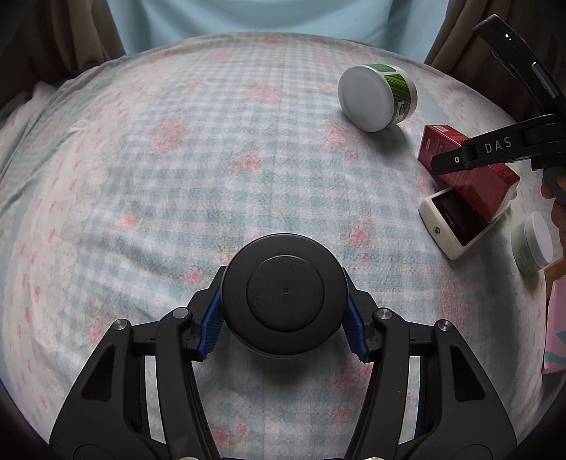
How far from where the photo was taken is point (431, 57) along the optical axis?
422mm

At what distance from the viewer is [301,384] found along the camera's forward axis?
0.10m

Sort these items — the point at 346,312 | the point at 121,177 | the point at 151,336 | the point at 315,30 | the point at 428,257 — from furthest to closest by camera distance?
1. the point at 315,30
2. the point at 121,177
3. the point at 428,257
4. the point at 346,312
5. the point at 151,336

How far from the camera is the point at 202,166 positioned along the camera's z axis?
16.4 centimetres

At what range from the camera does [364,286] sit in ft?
0.41

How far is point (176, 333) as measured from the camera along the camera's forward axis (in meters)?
0.06

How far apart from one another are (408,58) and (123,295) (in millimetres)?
590

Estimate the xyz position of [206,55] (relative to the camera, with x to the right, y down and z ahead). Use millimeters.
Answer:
(-135, -283, 289)

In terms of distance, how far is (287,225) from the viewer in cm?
14.3

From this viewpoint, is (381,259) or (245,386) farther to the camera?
(381,259)

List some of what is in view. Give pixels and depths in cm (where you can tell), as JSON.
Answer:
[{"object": "white lid", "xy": [532, 244]}, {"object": "black lid", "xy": [285, 295], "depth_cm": 7.6}]

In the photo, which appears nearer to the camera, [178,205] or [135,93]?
[178,205]

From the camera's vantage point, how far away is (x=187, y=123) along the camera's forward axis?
7.52 inches

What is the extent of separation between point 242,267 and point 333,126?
0.557 feet

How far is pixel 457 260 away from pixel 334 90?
0.23 meters

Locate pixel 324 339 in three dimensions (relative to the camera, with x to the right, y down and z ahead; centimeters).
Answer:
(1.5, 4.7, 7.2)

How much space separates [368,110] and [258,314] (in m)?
0.20

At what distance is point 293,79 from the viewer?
0.794 feet
